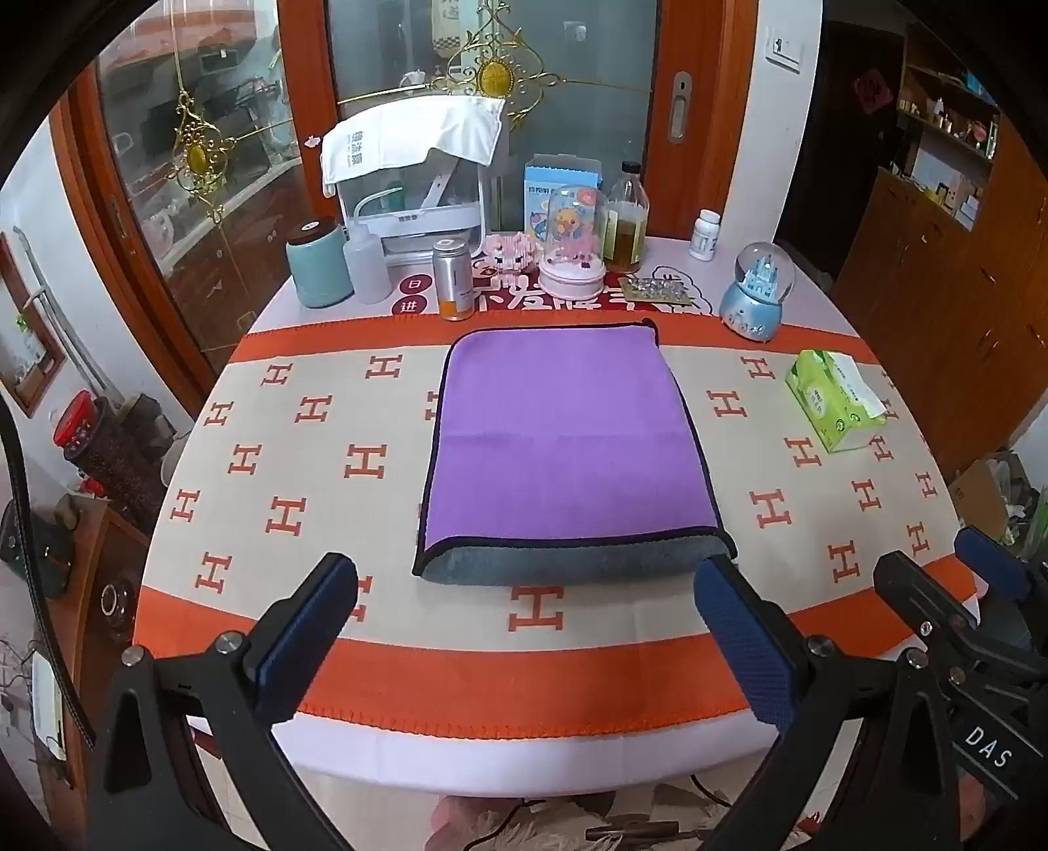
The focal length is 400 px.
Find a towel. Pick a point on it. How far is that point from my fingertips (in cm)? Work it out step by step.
Where the fingertips would meet: at (521, 549), depth ~ 13.1 cm
Towel: at (564, 452), depth ~ 41.7 cm
Ahead = object depth - fingertip depth = 41.7 - 13.1 = 28.6 cm
Right of the fingertips ~ 4.4 cm
Down from the fingertips ~ -2.6 cm
Total distance = sqrt(ahead**2 + right**2 + down**2) = sqrt(28.6**2 + 4.4**2 + (-2.6)**2) = 29.1 cm
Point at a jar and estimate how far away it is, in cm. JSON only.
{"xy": [319, 266], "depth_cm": 53.6}
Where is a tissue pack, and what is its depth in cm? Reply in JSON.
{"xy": [836, 400], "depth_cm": 39.6}
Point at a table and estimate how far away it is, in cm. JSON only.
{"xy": [819, 544], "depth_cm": 34.8}
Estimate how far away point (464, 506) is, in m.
0.38
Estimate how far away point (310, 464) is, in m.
0.41
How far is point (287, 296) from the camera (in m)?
0.63
